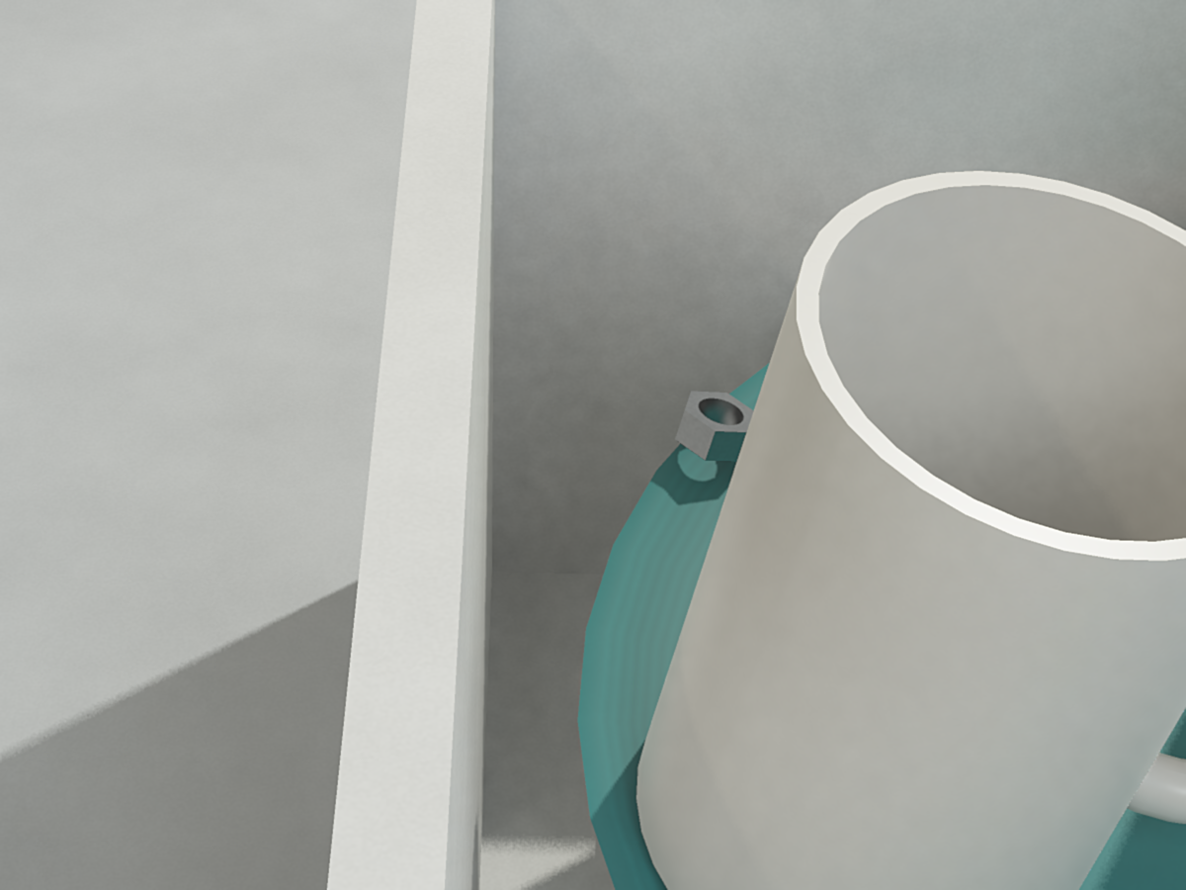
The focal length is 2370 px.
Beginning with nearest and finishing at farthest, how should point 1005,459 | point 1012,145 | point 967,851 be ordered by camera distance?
1. point 967,851
2. point 1005,459
3. point 1012,145

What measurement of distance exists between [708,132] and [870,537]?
0.628ft

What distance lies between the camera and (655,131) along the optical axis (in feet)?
1.564

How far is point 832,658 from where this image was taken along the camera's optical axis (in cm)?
31.7

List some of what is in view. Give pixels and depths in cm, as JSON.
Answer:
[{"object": "nut", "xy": [714, 425], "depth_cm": 43.1}]

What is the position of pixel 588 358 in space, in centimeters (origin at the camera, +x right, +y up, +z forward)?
(-0.1, 1.9, 51.4)

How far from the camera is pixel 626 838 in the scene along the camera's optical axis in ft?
1.249

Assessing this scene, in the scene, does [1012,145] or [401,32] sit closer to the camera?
[1012,145]

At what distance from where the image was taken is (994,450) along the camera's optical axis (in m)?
0.373

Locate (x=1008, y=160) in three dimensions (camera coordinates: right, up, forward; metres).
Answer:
(0.084, 0.058, 0.482)

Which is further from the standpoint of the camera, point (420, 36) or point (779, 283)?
point (779, 283)

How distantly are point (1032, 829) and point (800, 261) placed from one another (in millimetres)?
191

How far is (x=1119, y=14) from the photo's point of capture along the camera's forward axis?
1.509 feet

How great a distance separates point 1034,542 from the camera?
288 mm

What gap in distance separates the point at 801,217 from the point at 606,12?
6.3cm

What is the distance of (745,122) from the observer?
1.560 feet

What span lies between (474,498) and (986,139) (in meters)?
0.157

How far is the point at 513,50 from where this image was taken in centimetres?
46.4
